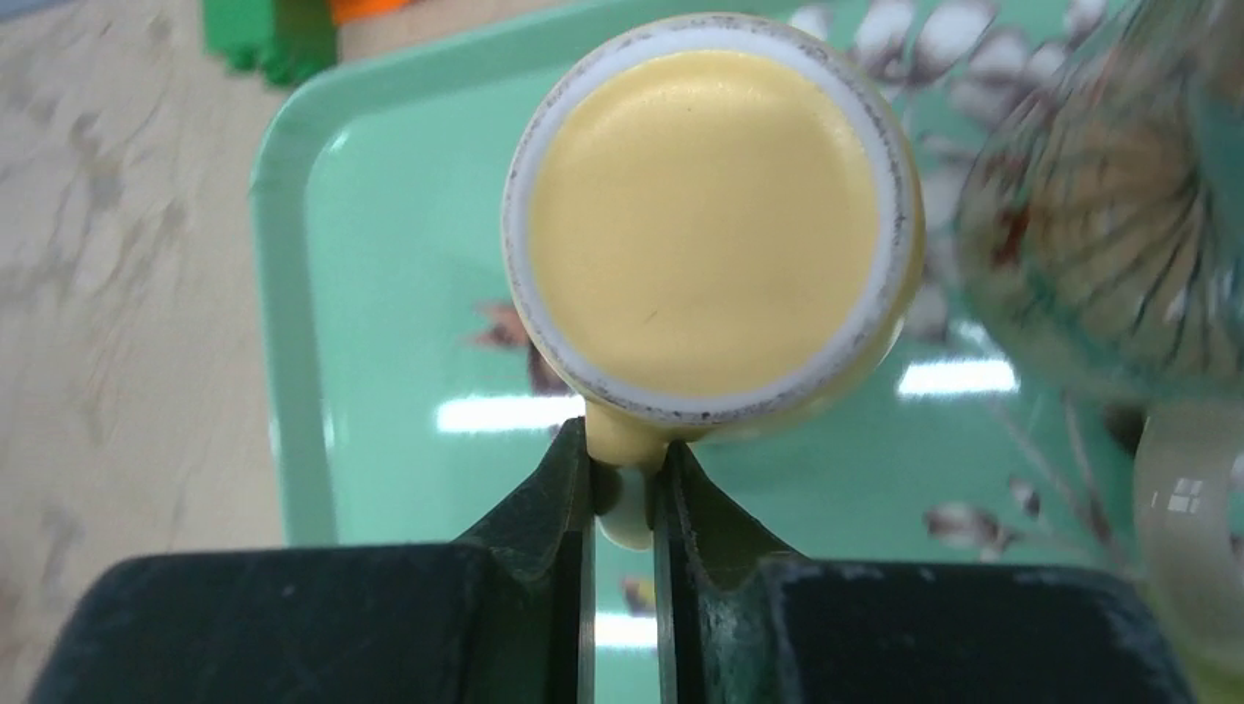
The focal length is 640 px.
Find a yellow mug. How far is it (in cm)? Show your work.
Pixel: (715, 216)
Edges: (515, 301), (907, 147)
Apparent size = √((907 − 515)² + (301 − 147)²) = 421 px
Actual size ≈ 5.9 cm
Distance = focal length × actual size ÷ apparent size = 640 × 5.9 ÷ 421 = 9.0 cm
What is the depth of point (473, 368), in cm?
22.8
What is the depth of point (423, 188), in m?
0.230
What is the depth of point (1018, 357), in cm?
17.3
